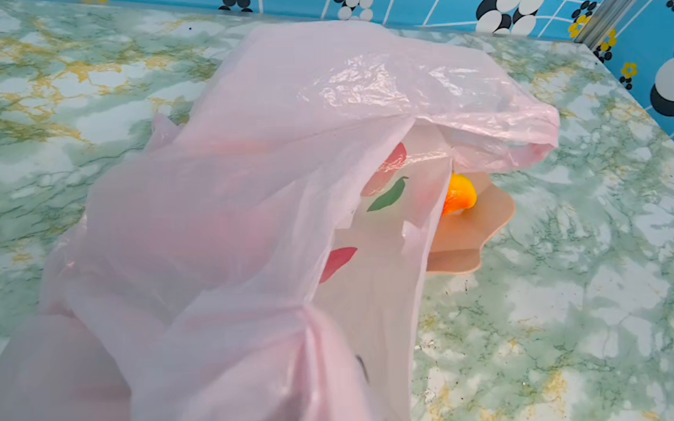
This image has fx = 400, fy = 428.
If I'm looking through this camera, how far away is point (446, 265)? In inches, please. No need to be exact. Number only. 15
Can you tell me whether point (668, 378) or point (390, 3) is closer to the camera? point (668, 378)
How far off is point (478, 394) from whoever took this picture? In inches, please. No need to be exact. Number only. 15
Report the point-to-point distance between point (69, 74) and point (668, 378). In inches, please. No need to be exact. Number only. 28
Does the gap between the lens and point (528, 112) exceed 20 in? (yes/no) no
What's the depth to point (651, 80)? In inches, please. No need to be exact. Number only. 30
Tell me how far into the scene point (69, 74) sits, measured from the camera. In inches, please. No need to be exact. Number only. 17
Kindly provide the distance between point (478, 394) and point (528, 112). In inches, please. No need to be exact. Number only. 10
